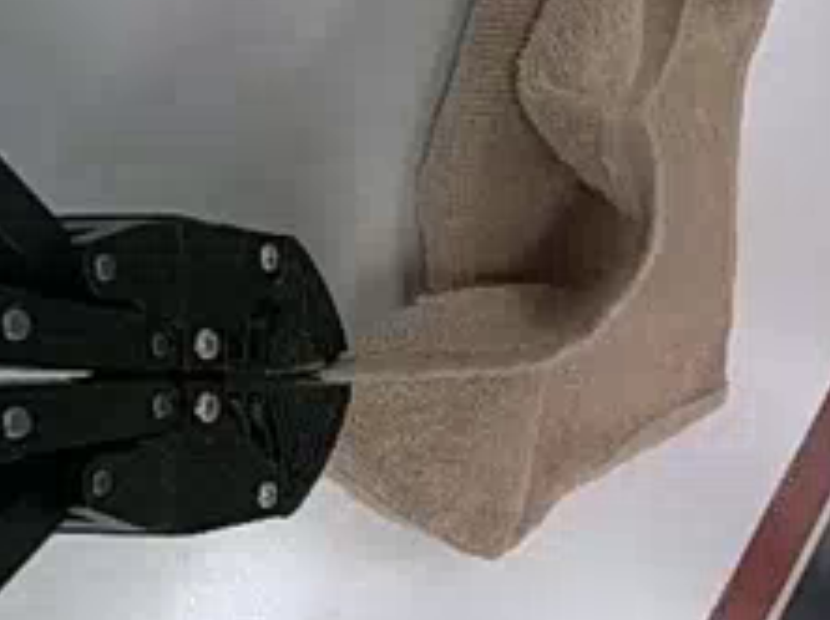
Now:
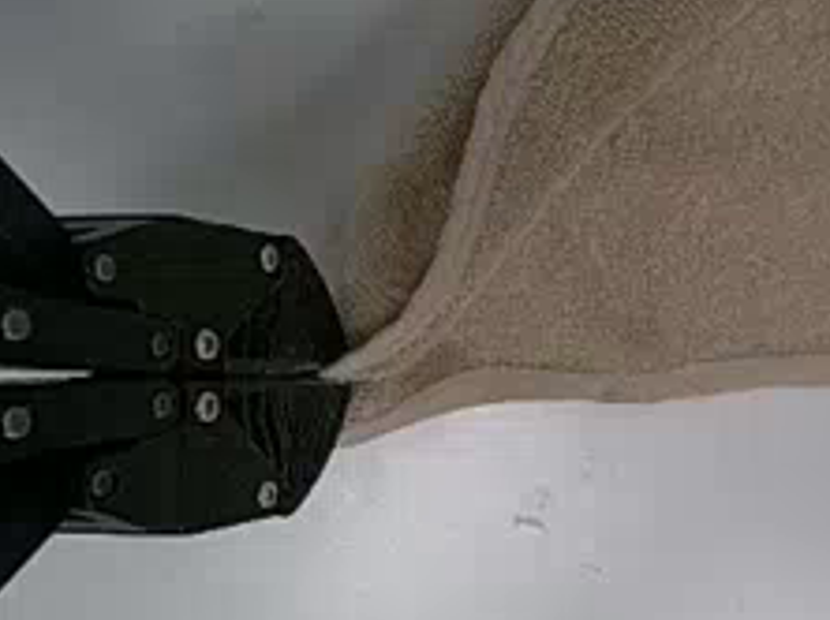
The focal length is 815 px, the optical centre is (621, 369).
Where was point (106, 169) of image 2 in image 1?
out of view
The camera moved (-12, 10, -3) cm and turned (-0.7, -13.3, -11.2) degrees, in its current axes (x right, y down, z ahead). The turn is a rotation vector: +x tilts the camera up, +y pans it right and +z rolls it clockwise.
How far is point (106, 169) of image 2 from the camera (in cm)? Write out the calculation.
Match in image 1: out of view, so can't triangulate
Estimated depth ≈ 19.1 cm
